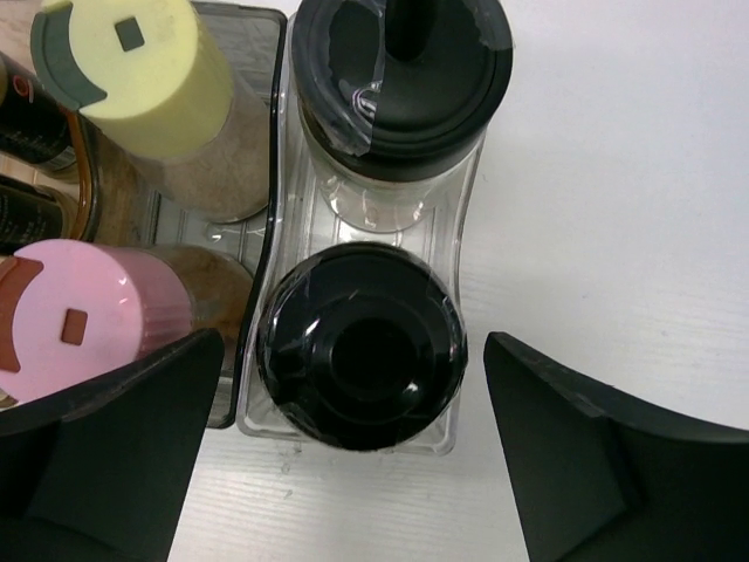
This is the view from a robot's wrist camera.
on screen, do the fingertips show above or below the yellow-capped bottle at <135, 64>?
below
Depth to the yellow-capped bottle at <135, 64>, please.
4.9 inches
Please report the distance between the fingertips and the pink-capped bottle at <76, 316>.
3.1 inches
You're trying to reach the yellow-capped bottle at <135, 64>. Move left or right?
left
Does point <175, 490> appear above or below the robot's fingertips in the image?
below
